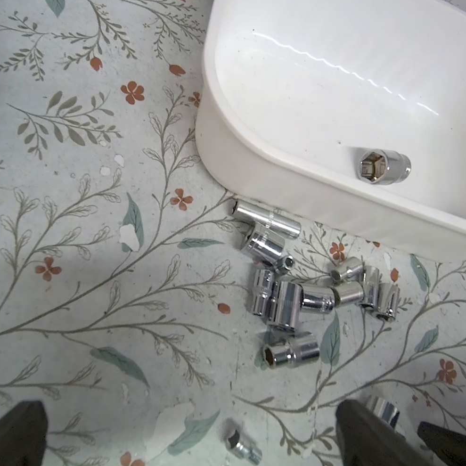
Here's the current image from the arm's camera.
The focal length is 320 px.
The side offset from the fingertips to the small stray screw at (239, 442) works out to 22mm to the right.
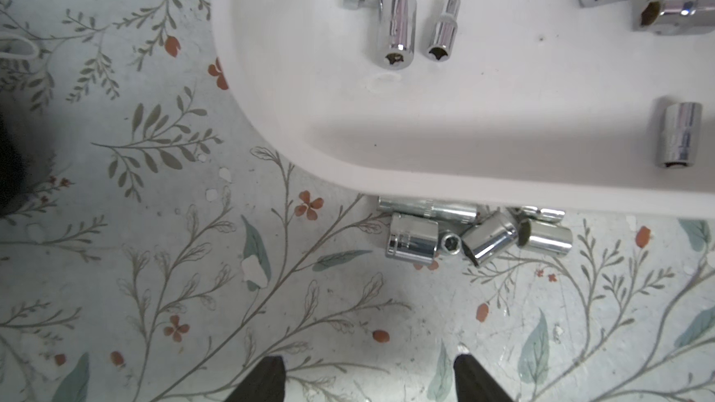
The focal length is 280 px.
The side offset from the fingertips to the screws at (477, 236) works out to 48mm to the right.
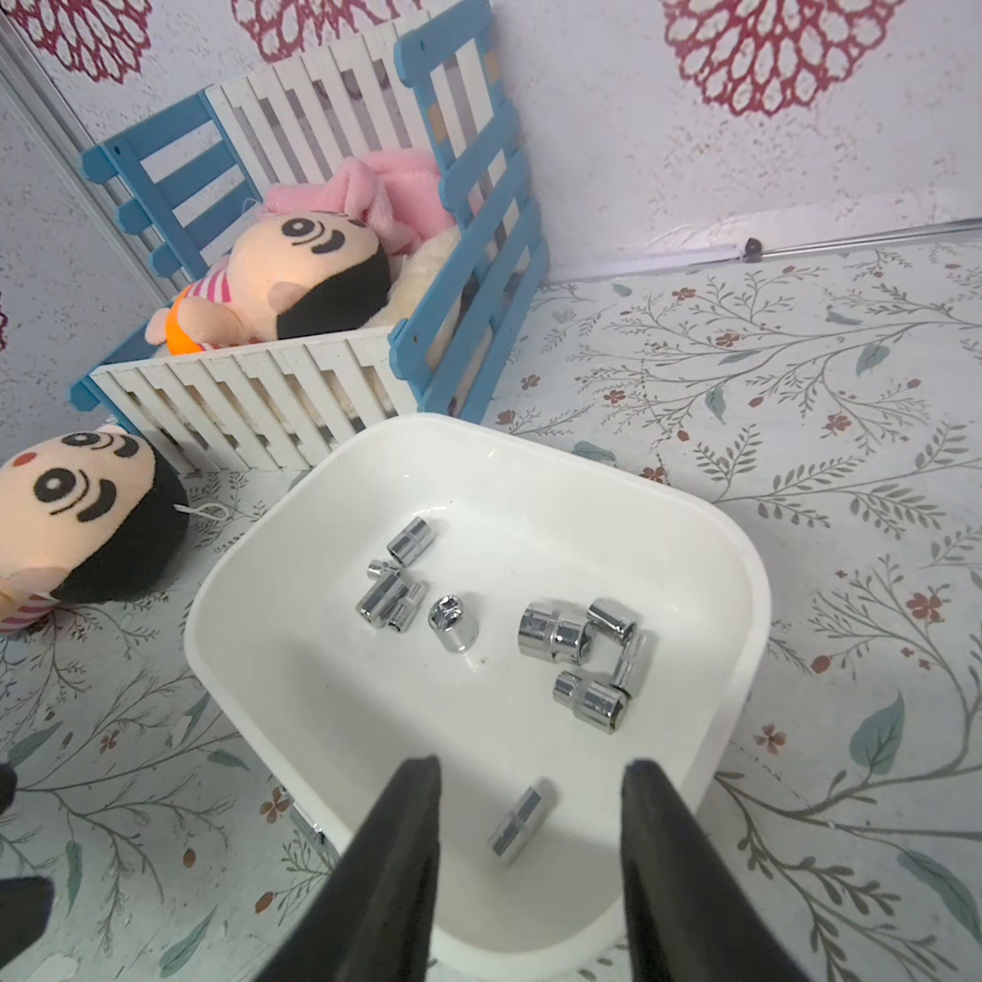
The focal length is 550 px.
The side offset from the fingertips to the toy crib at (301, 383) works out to 154mm to the left.
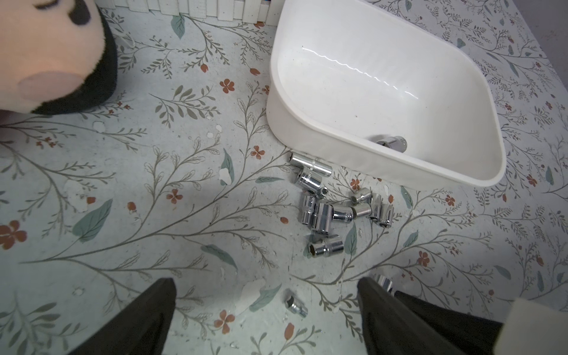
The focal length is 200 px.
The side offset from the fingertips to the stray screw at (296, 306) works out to 21mm to the right.
